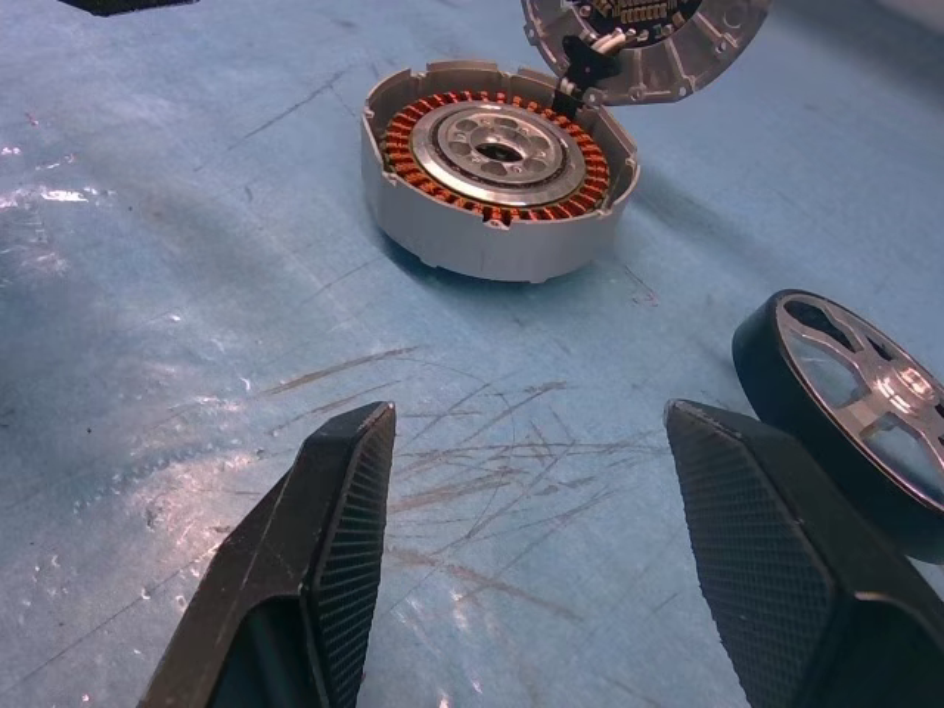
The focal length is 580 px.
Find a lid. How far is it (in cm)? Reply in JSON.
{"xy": [664, 50], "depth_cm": 20.0}
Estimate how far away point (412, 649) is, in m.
0.128
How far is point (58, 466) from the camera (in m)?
0.137
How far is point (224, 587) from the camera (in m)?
0.062
